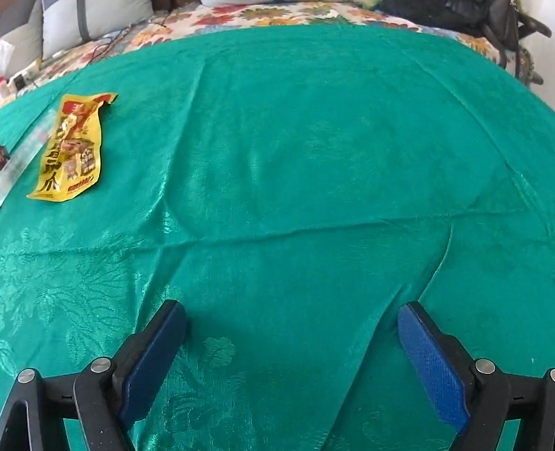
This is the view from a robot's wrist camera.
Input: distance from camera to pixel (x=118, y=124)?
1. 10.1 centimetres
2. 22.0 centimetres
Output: 2
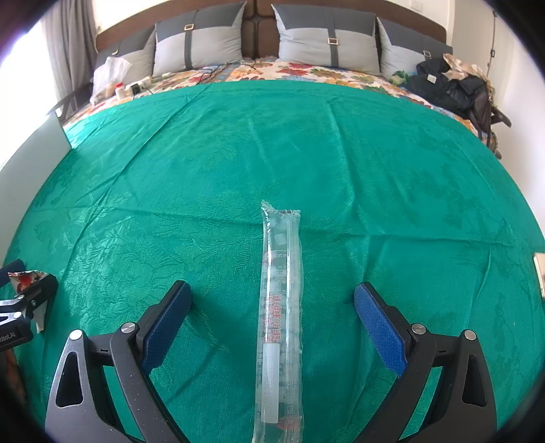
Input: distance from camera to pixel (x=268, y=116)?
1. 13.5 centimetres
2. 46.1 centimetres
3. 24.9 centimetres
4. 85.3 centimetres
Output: 3
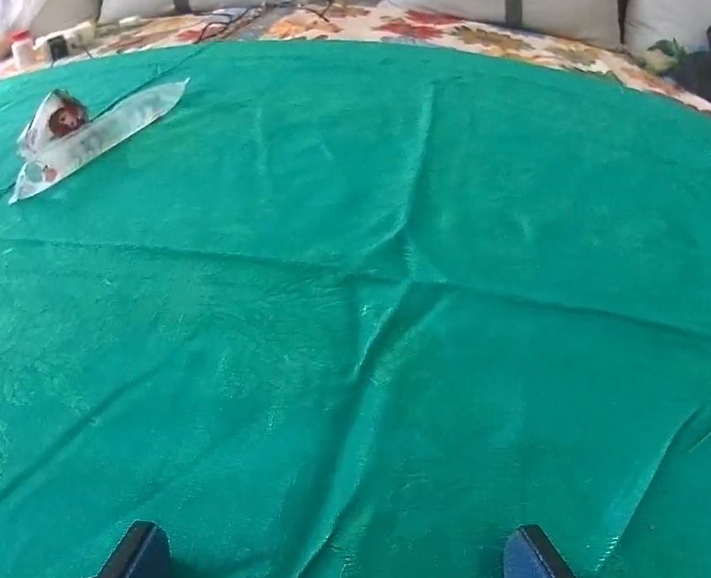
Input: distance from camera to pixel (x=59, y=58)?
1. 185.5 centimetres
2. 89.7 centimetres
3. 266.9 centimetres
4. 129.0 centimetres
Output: 2
